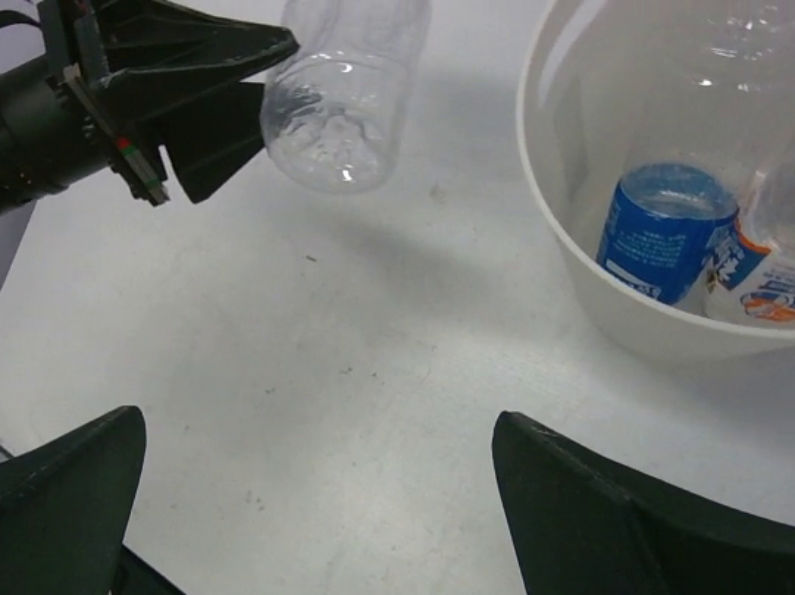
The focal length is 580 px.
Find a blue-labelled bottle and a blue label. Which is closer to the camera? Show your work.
Blue-labelled bottle: pixel (723, 87), depth ≈ 29.8 cm
Blue label: pixel (656, 250), depth ≈ 33.9 cm
Comparison: 29.8 < 33.9
Closer: blue-labelled bottle
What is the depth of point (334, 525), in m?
0.508
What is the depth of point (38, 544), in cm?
9.6
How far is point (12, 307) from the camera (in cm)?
71.4
